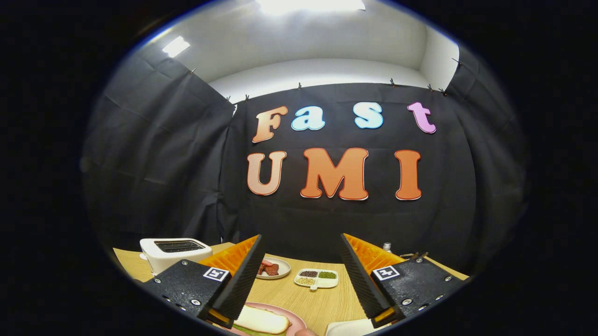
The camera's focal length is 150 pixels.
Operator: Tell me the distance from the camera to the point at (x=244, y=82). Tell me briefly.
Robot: 63.8 inches.
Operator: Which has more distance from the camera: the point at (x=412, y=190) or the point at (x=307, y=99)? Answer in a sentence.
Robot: The point at (x=307, y=99), it's more distant.
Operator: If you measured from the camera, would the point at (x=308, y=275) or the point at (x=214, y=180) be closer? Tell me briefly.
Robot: the point at (x=308, y=275)
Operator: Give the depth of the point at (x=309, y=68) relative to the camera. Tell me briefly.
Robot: Maybe 53.2 inches.
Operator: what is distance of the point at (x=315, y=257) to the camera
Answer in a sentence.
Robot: Its depth is about 29.7 inches.
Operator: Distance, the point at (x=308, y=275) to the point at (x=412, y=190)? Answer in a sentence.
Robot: The distance is about 28.3 inches.
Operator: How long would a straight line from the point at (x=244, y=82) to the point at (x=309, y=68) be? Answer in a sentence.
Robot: I'd say 35.8 inches.
